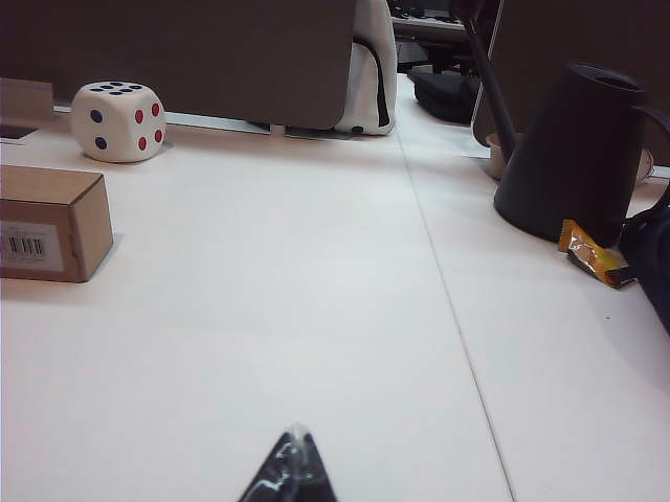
Input: Which way is the box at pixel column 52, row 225 from the fingertips, left or right, and how far? (in centimeters)
Output: Left: 20.8 centimetres
Input: In gripper-forward terms, how far away is the box from the tips? (in centimeters)
Output: 24.2 centimetres
